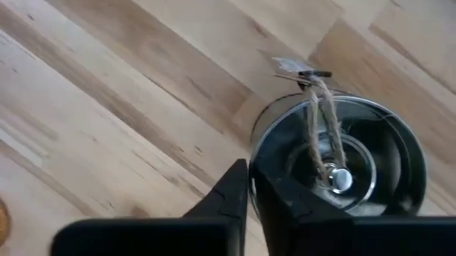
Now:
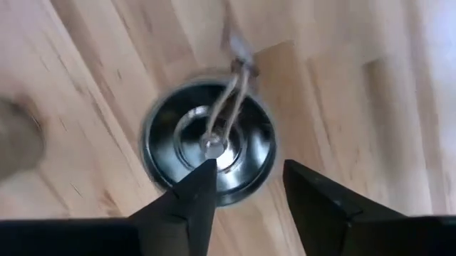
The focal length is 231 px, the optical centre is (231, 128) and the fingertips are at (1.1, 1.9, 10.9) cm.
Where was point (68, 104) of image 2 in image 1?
[172, 201]
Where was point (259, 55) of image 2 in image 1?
[316, 55]
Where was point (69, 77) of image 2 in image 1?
[161, 175]
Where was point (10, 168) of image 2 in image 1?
out of view
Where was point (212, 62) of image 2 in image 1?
[277, 89]
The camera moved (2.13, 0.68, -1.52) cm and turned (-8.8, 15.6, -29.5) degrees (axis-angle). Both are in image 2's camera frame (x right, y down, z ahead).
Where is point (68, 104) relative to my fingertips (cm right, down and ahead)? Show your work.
Match in image 1: (172, 201)
Lens distortion: small, but the shift is too small to rely on once the turn is undone
Depth: about 20.3 cm
Right of the camera: about -14.6 cm
Down from the camera: about -2.2 cm
Offset = (right, down, depth) - fingertips = (-14.6, -2.2, 20.3) - (1.1, 1.9, 10.9) = (-15.7, -4.1, 9.4) cm
Would closing now pinch that exact spot? no
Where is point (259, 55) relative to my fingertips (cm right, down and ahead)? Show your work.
Match in image 1: (316, 55)
Lens distortion: small
With the camera's turn undone = (316, 55) rotated by (8.8, -15.6, 29.5) degrees = (287, 58)
Disparity in x = 287 - 259 = 28 px
Pixels from centre = 287 - 231 = 56 px
Depth = (focal length * move right - pixels from centre * move ahead) / disparity = (231 * 2.13 - 56 * (-1.52)) / 28 = (492.03 - (-85.12)) / 28 = 577.15 / 28 = 20.6 cm
Right of the camera = (x - centre x) * depth / focal length = (259 - 231) * 20.6 / 231 = 2.5 cm
Down from the camera = (y - centre y) * depth / focal length = (55 - 128) * 20.6 / 231 = -6.5 cm
Offset = (right, down, depth) - fingertips = (2.5, -6.5, 20.6) - (1.1, 1.9, 10.9) = (1.4, -8.4, 9.7) cm
Would closing now pinch that exact spot? no
